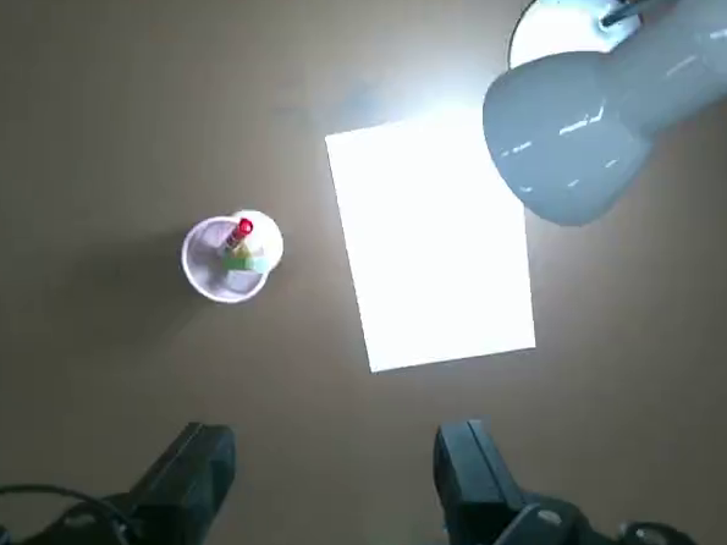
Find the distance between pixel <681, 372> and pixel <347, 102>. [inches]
approx. 21.1 in

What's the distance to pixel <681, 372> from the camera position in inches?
approx. 23.5 in

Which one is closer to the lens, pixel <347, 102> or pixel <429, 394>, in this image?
pixel <347, 102>

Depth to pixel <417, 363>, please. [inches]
approx. 23.7 in

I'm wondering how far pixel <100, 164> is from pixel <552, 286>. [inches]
approx. 22.0 in

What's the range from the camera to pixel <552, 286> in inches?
approx. 22.6 in

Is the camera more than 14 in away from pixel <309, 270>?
yes

